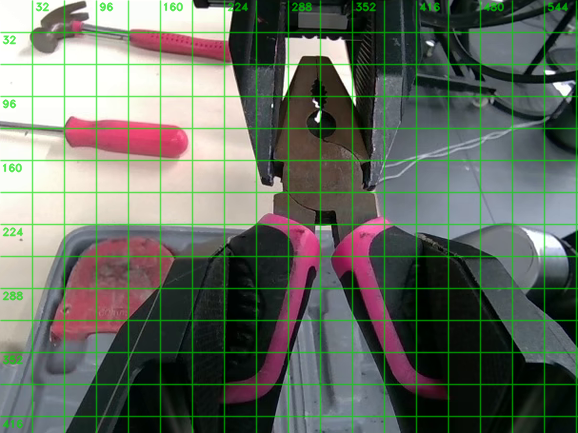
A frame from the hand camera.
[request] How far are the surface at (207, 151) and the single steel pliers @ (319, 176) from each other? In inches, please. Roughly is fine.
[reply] 9
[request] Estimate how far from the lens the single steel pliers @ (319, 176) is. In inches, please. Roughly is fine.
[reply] 4
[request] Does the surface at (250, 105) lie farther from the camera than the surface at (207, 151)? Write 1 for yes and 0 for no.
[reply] 0
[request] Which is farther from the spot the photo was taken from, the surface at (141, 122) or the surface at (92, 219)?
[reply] surface at (141, 122)
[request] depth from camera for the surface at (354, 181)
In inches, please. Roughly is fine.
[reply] 4
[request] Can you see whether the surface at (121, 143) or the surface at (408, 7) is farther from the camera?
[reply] surface at (121, 143)
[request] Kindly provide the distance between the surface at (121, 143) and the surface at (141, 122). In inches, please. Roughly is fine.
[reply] 1
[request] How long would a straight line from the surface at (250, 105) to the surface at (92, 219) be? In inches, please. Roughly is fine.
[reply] 7
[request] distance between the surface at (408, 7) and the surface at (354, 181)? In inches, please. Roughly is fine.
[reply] 2
